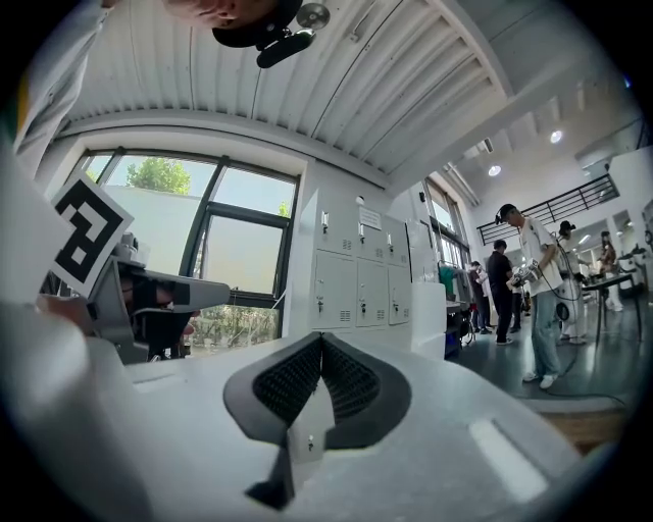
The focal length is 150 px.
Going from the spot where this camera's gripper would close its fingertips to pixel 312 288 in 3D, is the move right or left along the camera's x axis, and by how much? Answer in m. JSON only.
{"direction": "left", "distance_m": 0.049}

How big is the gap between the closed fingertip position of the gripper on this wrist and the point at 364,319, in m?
0.921

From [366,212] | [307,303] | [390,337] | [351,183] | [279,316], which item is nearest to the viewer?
[307,303]

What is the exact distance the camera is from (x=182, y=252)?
119.6 centimetres

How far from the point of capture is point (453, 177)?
3903mm

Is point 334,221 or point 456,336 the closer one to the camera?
point 334,221

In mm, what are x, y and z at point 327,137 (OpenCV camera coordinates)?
(48, -1413, 1566)

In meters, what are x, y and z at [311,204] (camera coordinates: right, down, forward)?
(-0.081, -0.374, 1.080)

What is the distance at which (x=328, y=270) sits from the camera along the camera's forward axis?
0.891 meters

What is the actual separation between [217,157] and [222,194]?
50.4 centimetres

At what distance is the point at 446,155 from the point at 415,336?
1.922m

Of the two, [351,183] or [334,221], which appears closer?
[334,221]

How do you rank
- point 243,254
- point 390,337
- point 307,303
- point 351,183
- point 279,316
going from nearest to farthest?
point 307,303 → point 390,337 → point 279,316 → point 243,254 → point 351,183

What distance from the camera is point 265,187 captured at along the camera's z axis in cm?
171.4

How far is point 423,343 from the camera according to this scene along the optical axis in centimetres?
103.0

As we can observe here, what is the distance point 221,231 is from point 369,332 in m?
1.622

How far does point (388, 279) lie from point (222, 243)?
157.3 cm

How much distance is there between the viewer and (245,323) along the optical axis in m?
1.269

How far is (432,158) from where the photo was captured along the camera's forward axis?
1.381 meters

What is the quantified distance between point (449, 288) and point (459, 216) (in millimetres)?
4273

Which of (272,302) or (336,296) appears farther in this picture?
(272,302)

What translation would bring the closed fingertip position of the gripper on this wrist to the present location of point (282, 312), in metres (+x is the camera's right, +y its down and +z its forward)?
(-0.373, 0.470, 1.258)

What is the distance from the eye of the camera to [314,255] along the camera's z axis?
0.881 metres

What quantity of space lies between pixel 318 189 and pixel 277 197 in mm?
927

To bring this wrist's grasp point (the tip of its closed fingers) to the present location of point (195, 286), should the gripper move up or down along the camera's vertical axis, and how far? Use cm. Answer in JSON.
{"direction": "up", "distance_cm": 2.5}

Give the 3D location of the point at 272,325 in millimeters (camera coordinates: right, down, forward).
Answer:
(-474, 660, 1357)

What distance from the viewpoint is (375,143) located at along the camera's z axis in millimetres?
1577
